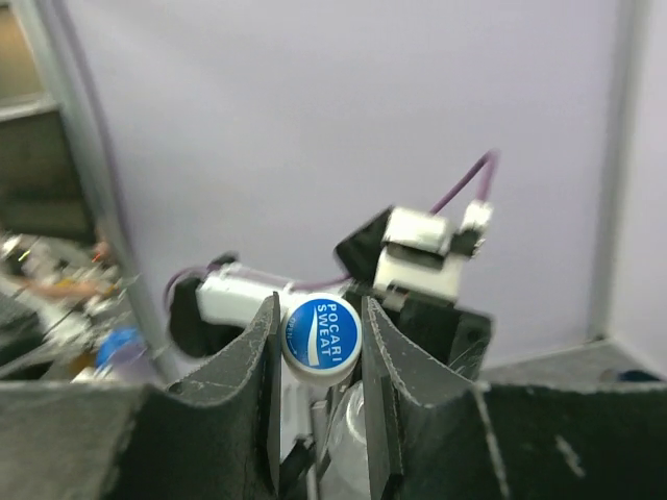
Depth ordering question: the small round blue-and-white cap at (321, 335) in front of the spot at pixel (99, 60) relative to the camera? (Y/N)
Y
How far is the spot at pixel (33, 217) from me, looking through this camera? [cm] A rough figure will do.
67
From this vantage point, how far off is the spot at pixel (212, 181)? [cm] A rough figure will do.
77
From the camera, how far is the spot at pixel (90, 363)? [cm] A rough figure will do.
127
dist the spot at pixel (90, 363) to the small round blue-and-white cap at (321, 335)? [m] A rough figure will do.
1.40
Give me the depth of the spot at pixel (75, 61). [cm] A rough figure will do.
67
